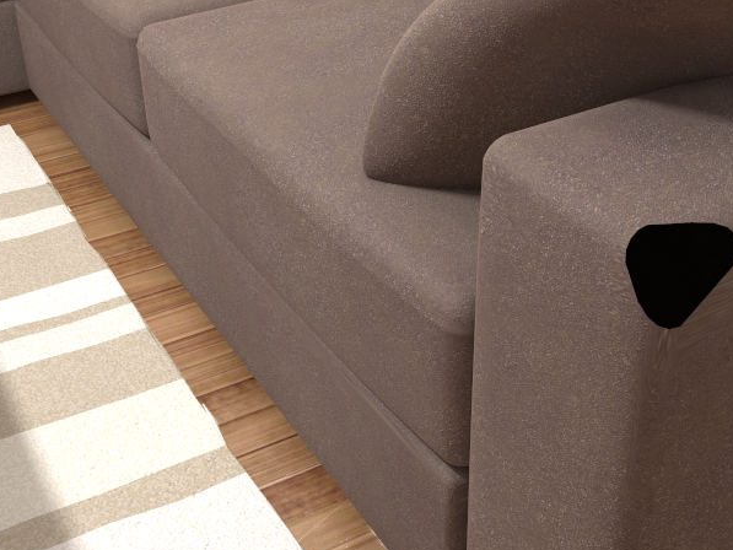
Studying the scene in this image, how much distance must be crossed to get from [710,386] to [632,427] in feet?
0.24

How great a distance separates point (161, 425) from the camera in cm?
182

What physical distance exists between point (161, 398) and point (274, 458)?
0.83 ft

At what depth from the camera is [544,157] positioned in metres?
0.97

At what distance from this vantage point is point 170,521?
5.39ft

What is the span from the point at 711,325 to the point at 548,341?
0.16 m

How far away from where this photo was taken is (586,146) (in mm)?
986

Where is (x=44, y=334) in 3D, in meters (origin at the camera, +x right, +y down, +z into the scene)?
(-0.60, 0.11, 2.04)

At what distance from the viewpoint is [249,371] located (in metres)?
1.84

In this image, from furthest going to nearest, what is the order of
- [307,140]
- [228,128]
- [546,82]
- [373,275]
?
[228,128], [307,140], [373,275], [546,82]

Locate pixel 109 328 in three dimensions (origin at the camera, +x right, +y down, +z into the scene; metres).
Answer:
(-0.48, 0.10, 2.05)

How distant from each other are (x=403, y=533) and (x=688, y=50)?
73 cm

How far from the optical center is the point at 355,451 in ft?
4.95

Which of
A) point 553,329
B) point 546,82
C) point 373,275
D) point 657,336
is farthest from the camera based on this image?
point 373,275

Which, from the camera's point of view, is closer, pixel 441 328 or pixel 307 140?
pixel 441 328

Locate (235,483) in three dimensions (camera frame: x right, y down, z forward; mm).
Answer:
(-204, 322, 1708)

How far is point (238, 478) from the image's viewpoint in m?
1.72

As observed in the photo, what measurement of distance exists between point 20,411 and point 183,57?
2.17 feet

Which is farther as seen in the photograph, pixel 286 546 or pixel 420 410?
pixel 286 546

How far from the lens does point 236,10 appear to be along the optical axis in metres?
1.90

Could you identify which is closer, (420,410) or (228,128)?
(420,410)

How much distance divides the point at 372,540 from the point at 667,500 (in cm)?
69

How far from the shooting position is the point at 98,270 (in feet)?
7.27
